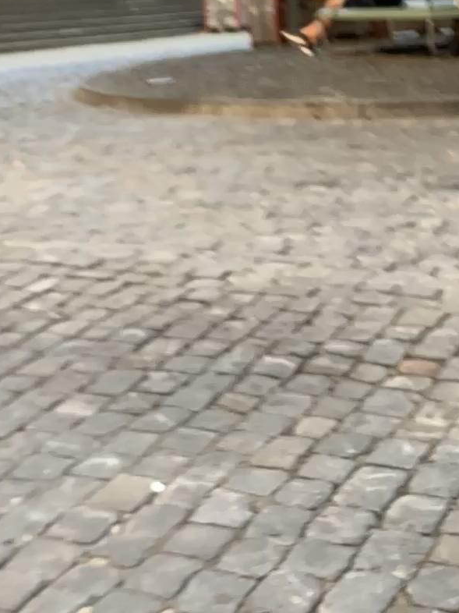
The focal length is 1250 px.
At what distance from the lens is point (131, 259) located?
14.1 feet

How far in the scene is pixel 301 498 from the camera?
2.65 m

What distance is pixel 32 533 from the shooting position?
2.56 meters

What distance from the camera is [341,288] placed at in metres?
3.96

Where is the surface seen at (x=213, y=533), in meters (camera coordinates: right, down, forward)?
(-0.03, 0.45, 2.52)

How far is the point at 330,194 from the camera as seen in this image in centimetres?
488

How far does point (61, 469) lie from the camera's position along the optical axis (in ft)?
9.34

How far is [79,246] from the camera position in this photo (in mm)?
4450

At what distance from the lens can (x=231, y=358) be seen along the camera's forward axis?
3465mm

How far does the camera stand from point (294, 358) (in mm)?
3448
